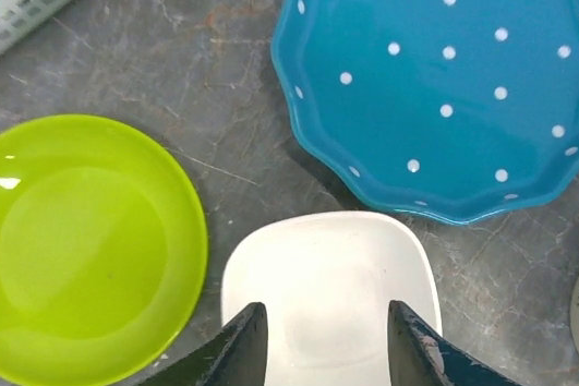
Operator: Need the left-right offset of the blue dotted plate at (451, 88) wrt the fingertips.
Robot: 7.2cm right
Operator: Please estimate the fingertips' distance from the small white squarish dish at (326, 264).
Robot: 11.1cm
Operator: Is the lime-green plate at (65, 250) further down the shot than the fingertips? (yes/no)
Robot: no
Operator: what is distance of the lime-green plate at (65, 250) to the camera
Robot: 26.5cm
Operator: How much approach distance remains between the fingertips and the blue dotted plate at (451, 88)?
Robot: 16.5cm
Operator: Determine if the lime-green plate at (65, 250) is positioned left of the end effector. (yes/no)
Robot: yes
